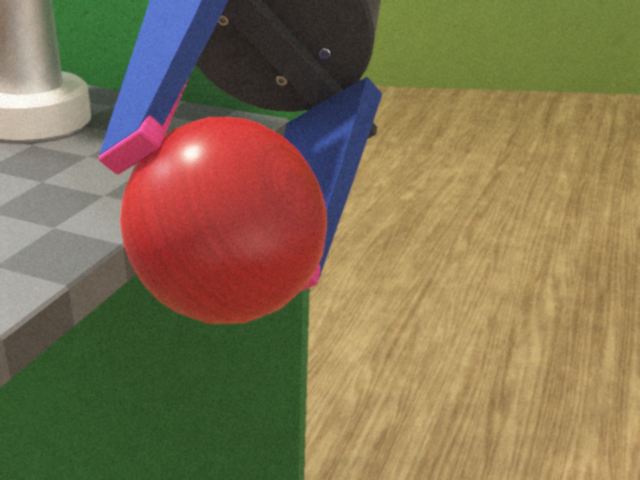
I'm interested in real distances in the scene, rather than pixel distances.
Next, the distance between the spot at x=376, y=59 and the spot at x=274, y=151. roughly 10.7 feet
Between the spot at x=633, y=6 and the spot at x=367, y=157, how far is it? roughly 4.8 feet
Tell me how much more distant the spot at x=376, y=59 is than the spot at x=274, y=151. roughly 10.3 feet
Calculate the distance from the spot at x=466, y=124 to the spot at x=494, y=292. roughly 4.1 feet
closer one? the spot at x=494, y=292 / the spot at x=633, y=6 the spot at x=494, y=292
quick check: the spot at x=367, y=157 or the spot at x=97, y=248 closer to cam? the spot at x=97, y=248
What's the distance from my viewpoint to the spot at x=466, y=124? roughly 9.9 feet
